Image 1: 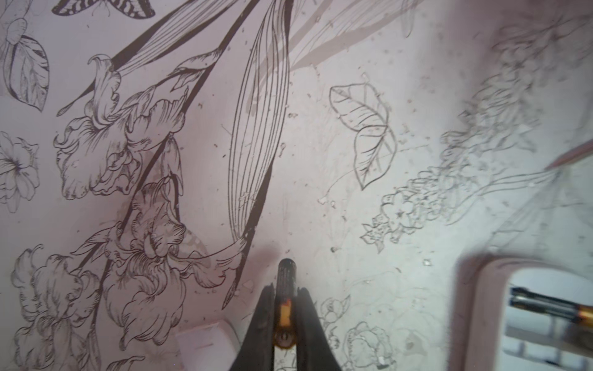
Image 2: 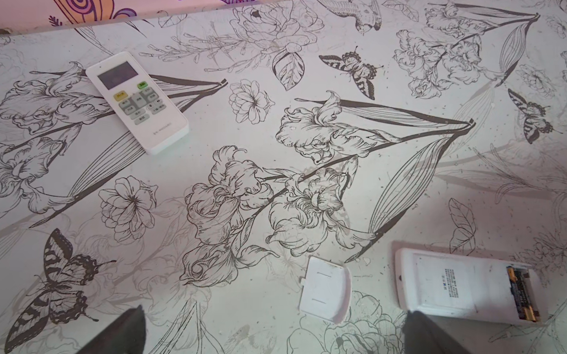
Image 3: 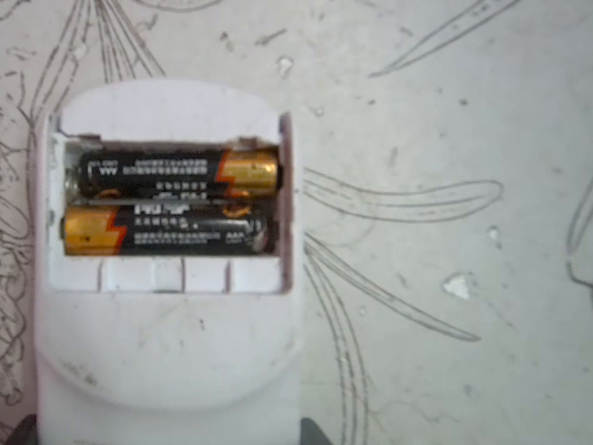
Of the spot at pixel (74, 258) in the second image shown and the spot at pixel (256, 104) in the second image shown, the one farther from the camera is the spot at pixel (256, 104) in the second image shown.
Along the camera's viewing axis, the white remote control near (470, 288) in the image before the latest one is 26.6 centimetres out.
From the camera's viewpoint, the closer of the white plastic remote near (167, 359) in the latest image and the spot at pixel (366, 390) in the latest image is the white plastic remote near (167, 359) in the latest image.
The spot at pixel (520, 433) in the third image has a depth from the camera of 11.9 centimetres.
